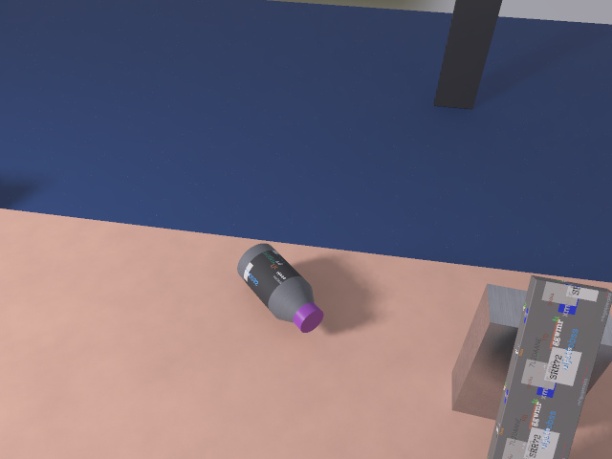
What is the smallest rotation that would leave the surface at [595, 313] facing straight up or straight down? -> 61°
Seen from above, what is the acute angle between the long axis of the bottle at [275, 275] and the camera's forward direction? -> 38°
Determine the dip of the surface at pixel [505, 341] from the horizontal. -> 90°
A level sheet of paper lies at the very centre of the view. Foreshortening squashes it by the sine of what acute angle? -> 40°
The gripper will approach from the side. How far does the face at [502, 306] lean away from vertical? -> 90°
